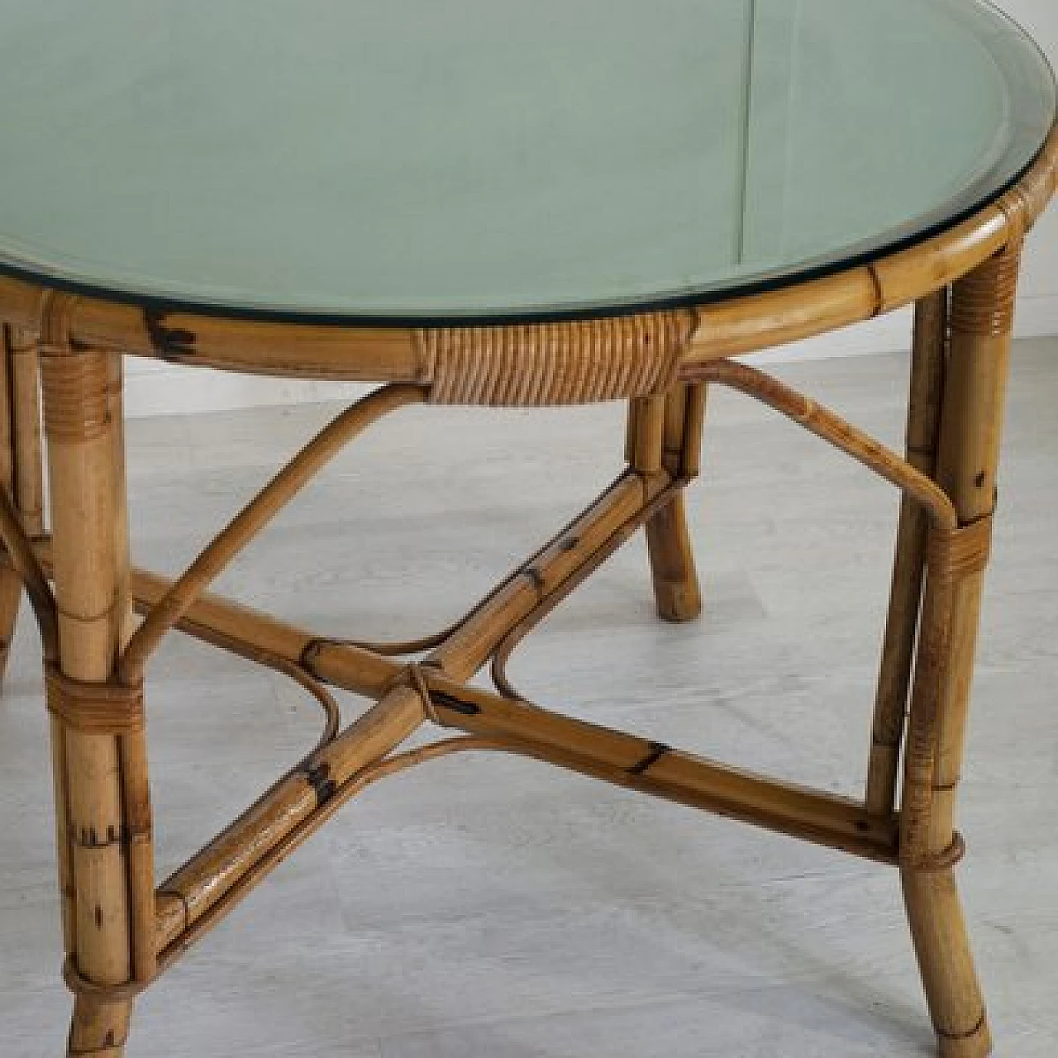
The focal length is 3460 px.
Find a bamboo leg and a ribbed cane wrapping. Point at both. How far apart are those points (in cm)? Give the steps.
Bamboo leg: at (909, 555), depth ≈ 312.5 cm
Ribbed cane wrapping: at (556, 359), depth ≈ 258.5 cm
Difference in the image plane ≈ 35.6 cm
Depth difference = 312.5 - 258.5 = 54.0 cm
Straight-line distance = sqrt(difference in the image plane^2 + depth difference^2) = sqrt(35.6^2 + 54.0^2) = 64.7 cm
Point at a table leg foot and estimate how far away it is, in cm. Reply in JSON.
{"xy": [673, 564], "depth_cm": 384.9}
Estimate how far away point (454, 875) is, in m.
3.450
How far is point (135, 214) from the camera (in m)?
2.728
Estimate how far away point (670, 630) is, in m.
3.878
